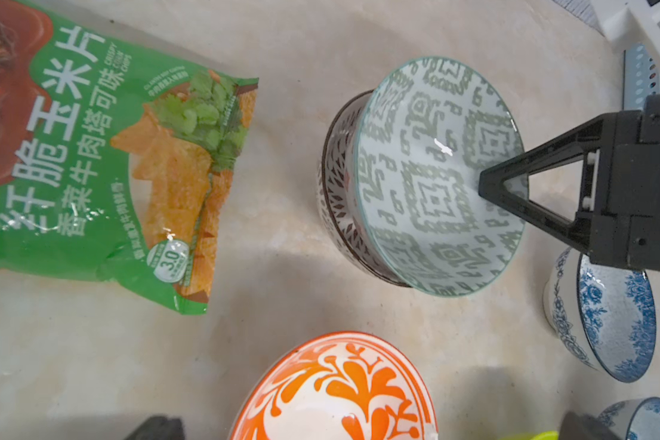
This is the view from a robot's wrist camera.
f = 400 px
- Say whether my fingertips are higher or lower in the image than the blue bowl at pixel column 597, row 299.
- Lower
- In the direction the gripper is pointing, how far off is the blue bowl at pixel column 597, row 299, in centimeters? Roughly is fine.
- Approx. 23 centimeters
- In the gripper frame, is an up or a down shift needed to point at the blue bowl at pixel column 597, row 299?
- Down
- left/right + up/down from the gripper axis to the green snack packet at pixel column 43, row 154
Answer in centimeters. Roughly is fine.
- Left by 13 centimeters; up by 3 centimeters
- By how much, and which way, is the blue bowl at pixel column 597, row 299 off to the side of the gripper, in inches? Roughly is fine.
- Right by 9 inches
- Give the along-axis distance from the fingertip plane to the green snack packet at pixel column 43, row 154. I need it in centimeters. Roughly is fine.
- Approx. 9 centimeters
